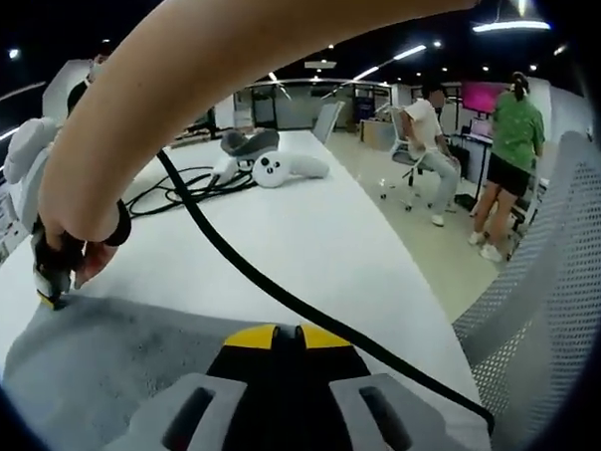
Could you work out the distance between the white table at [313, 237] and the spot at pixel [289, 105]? about 660 centimetres
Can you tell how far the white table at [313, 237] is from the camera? about 22 centimetres
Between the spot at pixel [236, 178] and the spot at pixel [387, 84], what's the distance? about 739 centimetres
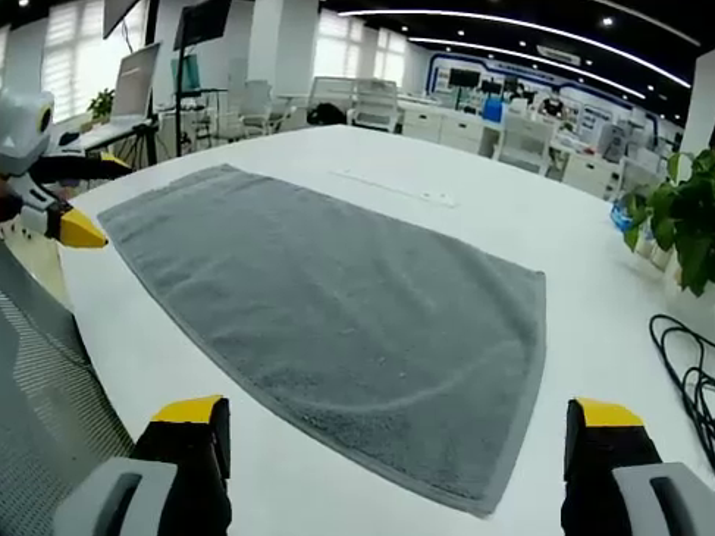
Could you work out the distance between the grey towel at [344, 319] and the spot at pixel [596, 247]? about 53 centimetres
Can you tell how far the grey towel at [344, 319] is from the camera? about 30 centimetres
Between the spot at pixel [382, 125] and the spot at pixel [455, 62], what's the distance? about 437 centimetres
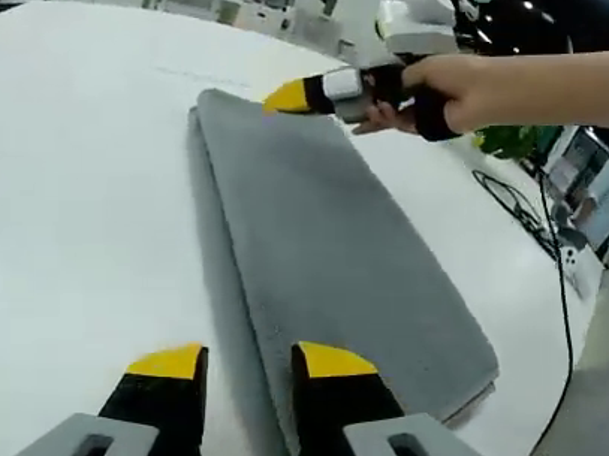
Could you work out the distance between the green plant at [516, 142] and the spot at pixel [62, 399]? about 86 centimetres
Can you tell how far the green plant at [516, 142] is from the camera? about 62 centimetres
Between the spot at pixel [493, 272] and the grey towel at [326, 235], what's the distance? about 29 centimetres
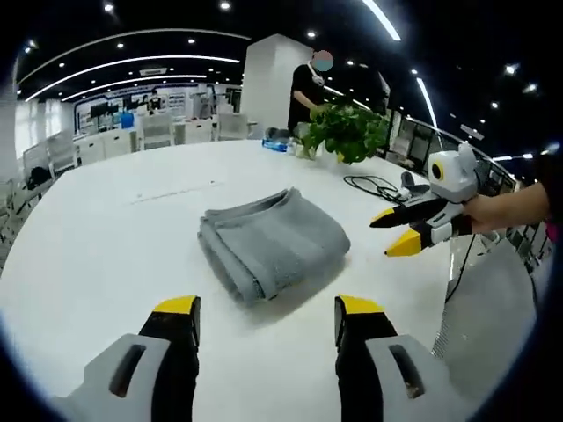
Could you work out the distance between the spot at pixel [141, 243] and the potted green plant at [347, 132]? about 74 centimetres
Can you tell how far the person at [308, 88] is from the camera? about 136 centimetres
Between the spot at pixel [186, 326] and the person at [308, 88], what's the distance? about 177 centimetres
